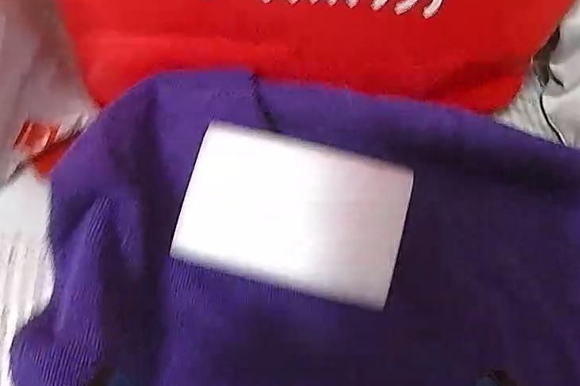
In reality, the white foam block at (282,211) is 0.053 m wide.
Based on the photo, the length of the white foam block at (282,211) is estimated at 0.079 m.
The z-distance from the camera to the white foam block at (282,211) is 0.173 m.
